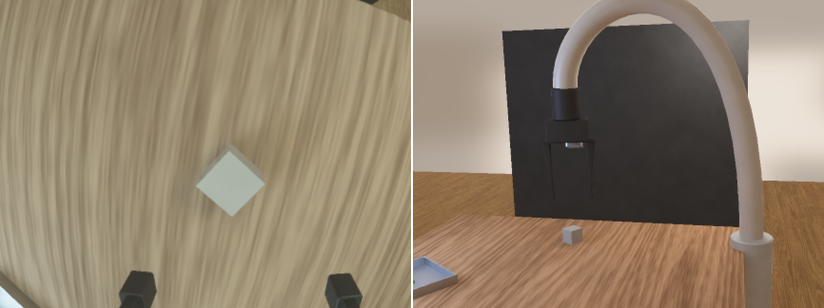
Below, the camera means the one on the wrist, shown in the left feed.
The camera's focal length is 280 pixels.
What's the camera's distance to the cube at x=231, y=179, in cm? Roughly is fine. 18
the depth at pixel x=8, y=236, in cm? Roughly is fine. 25
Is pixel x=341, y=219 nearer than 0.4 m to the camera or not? yes
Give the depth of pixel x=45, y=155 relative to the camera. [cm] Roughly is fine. 23
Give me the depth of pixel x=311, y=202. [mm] 207
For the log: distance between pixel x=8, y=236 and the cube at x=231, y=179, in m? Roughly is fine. 0.26
